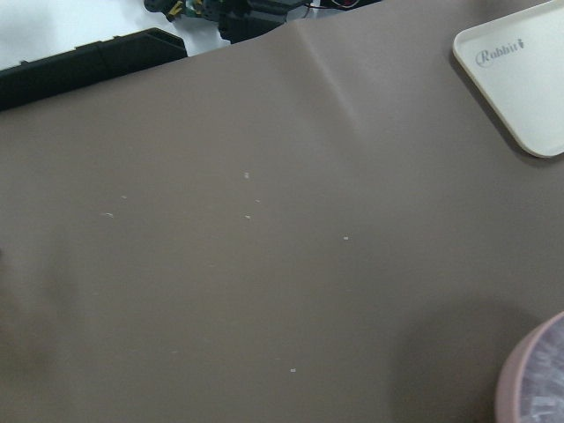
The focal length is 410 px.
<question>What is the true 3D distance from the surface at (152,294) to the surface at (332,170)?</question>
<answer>0.246 meters</answer>
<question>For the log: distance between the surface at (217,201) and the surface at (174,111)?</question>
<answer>0.137 meters</answer>
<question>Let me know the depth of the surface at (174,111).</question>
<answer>0.514 meters</answer>
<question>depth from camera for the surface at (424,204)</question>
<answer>0.478 meters</answer>
